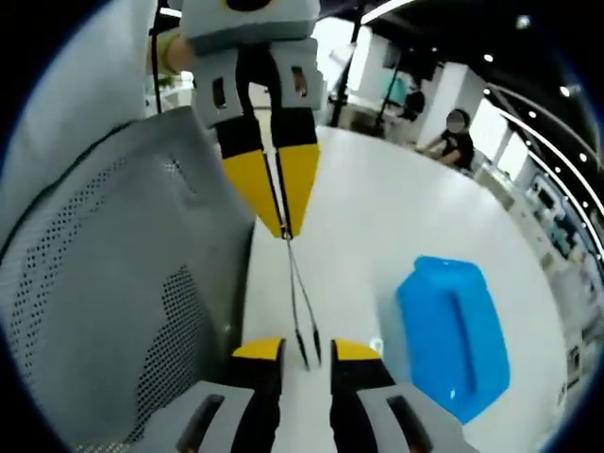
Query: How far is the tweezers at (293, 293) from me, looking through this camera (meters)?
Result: 0.185 m.
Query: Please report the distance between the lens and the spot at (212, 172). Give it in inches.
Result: 7.1 in.
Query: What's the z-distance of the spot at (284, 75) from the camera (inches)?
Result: 3.1 in.
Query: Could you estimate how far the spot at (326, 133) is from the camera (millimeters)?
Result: 534 mm.
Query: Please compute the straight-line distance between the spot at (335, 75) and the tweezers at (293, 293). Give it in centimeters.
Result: 86.1 cm.
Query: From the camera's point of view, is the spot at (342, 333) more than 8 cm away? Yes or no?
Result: Yes.
